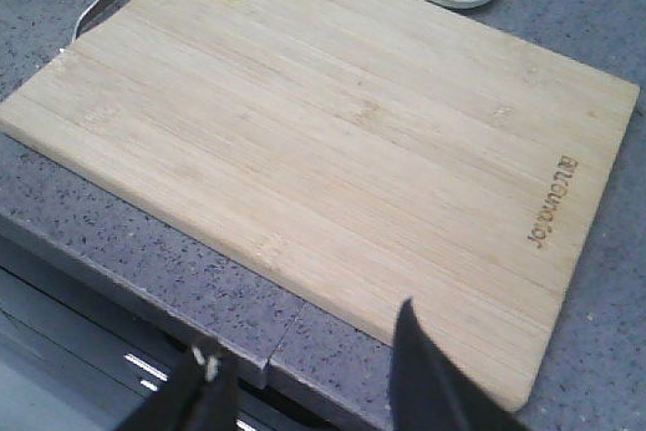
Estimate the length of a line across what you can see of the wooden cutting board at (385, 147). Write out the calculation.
Physical span ≈ 32.0 cm
Edges: (125, 7), (579, 251)
Span in pixels = √((579 - 125)² + (251 - 7)²) = 515 px
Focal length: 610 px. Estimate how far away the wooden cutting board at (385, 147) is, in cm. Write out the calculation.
Distance = focal length × physical span / span in pixels = 610 × 32.0 / 515 = 37.9 cm
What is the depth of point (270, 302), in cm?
32.5
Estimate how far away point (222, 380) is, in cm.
9.4
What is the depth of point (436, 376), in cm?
9.2
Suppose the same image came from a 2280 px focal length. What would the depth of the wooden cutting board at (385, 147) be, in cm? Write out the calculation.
Distance = focal length × physical span / span in pixels = 2280 × 32.0 / 515 = 141.7 cm
